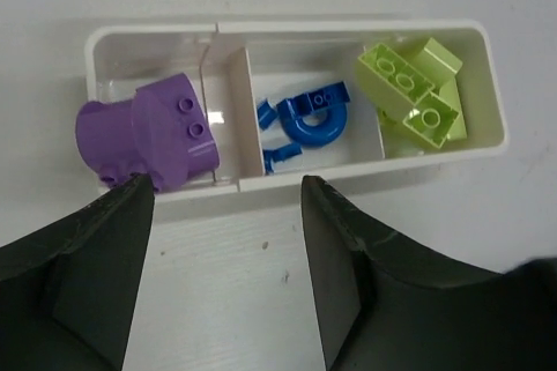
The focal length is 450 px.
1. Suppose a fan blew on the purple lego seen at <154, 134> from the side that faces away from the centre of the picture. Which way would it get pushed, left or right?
right
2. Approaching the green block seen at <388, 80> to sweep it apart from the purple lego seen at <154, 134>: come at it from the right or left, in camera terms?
left
